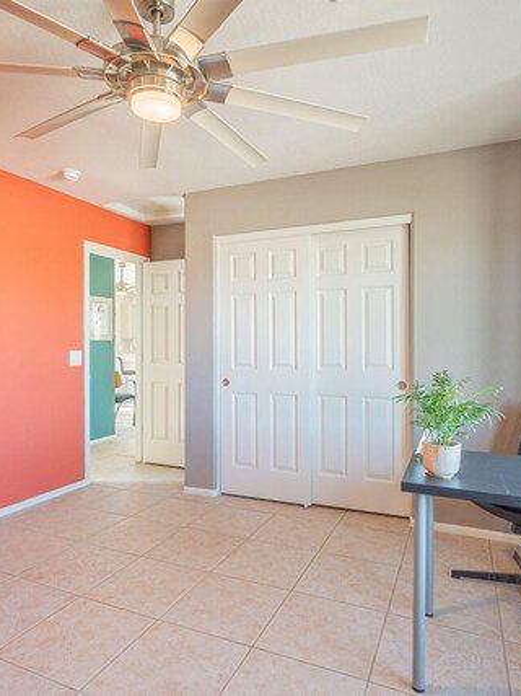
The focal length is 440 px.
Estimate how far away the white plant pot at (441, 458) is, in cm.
167.2
